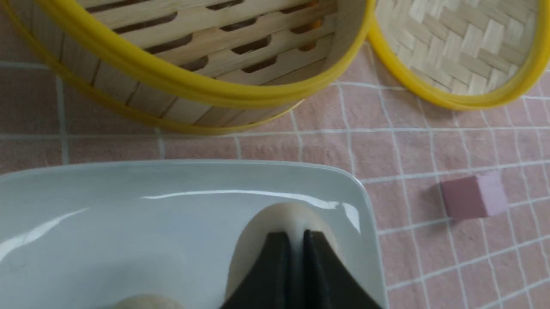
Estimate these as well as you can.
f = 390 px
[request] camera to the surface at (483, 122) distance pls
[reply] Roughly 40.1 cm
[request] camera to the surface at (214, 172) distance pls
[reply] Roughly 22.1 cm
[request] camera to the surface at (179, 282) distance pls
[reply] Roughly 20.4 cm
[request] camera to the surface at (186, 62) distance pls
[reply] Roughly 21.7 cm
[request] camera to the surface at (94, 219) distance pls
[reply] Roughly 18.8 cm
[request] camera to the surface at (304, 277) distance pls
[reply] Roughly 10.3 cm
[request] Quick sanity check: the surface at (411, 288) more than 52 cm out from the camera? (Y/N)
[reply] N
